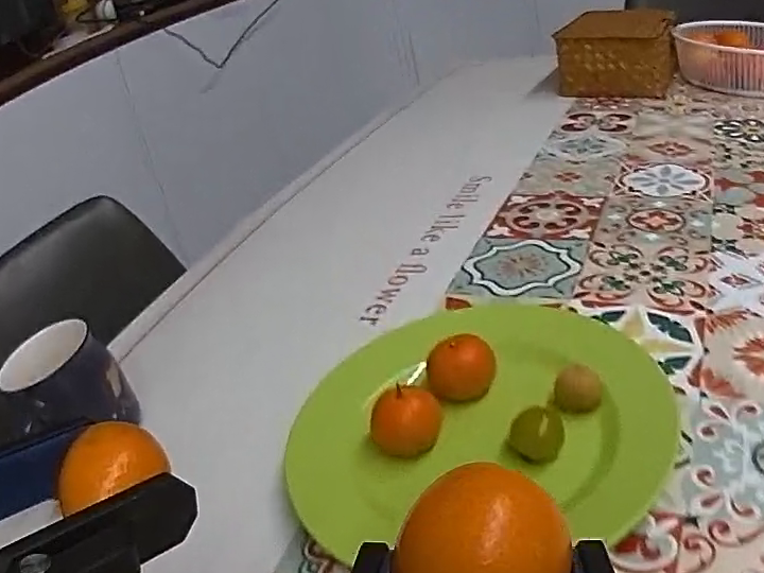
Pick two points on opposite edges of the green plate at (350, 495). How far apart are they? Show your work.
Physical span ≈ 22.1 cm
Edges: (287, 441), (678, 414)
Span in the image = √((678 − 287)² + (441 − 414)²) = 392 px
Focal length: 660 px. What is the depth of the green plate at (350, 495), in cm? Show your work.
Depth = focal length × physical span / span in the image = 660 × 22.1 / 392 = 37.2 cm
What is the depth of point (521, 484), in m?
0.120
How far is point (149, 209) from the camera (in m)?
1.109
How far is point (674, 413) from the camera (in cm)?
34.1
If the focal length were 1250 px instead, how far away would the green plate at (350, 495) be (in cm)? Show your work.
Depth = focal length × physical span / span in the image = 1250 × 22.1 / 392 = 70.5 cm
